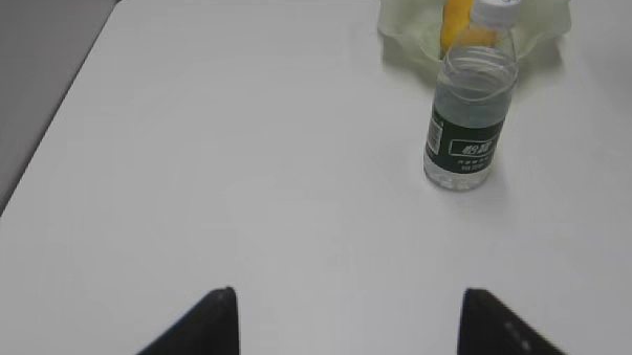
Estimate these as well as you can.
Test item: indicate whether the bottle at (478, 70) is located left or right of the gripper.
right
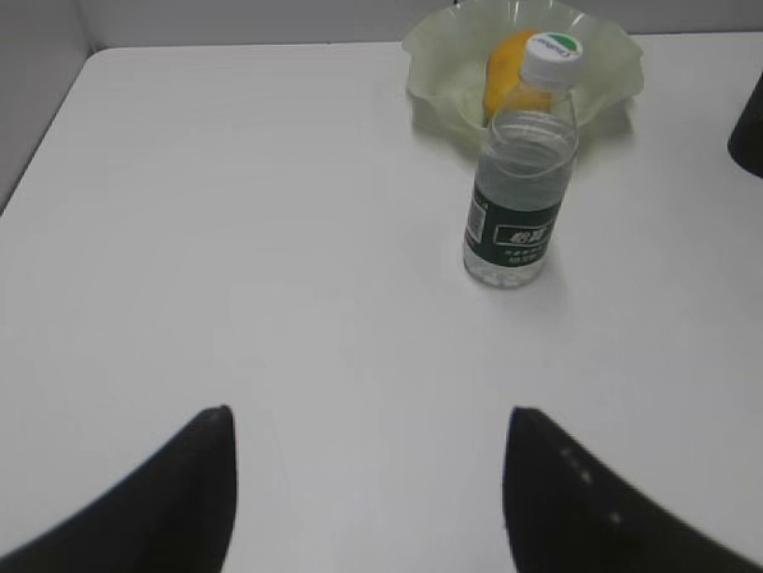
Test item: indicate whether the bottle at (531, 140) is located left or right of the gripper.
right
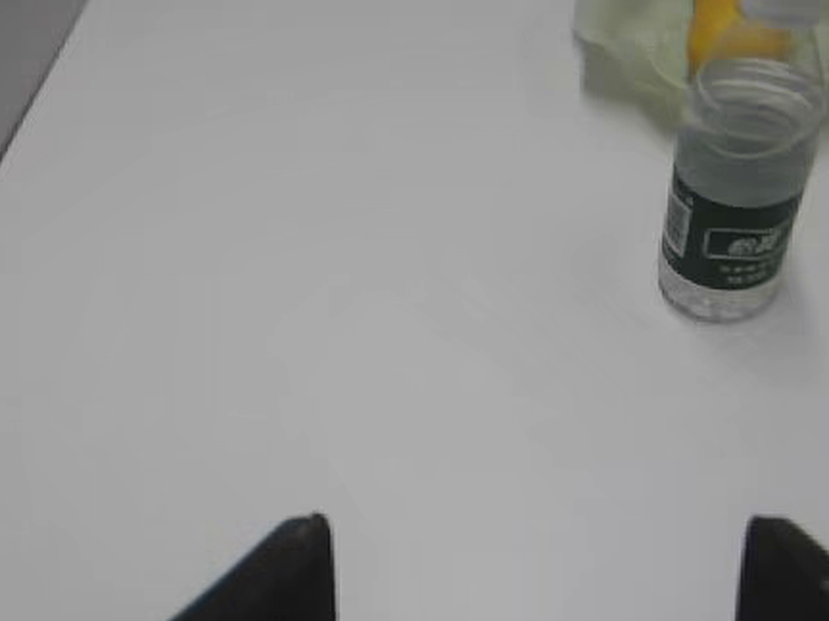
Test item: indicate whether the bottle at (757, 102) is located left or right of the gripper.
right
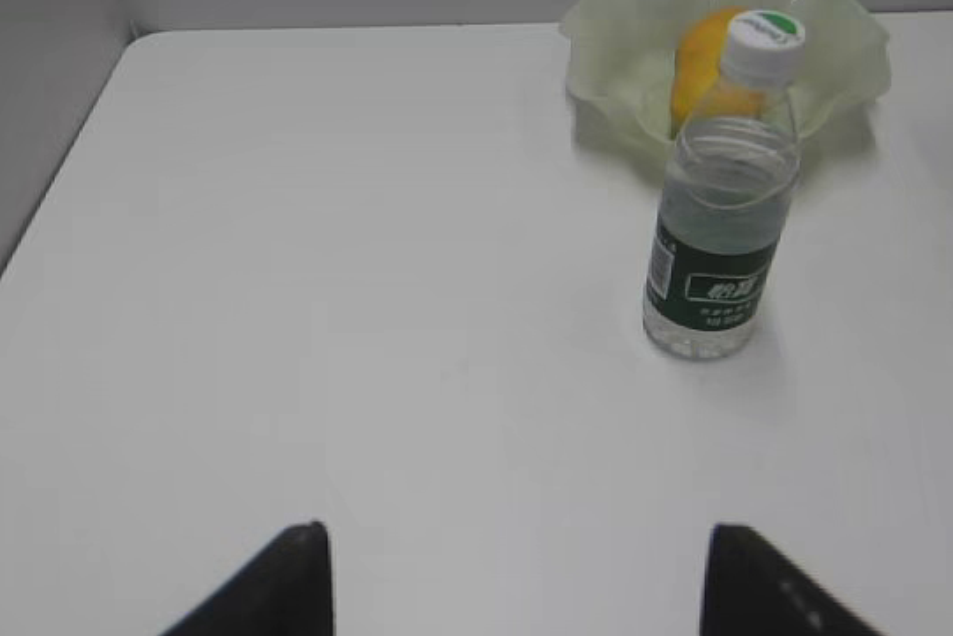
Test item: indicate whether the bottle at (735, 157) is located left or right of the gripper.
right
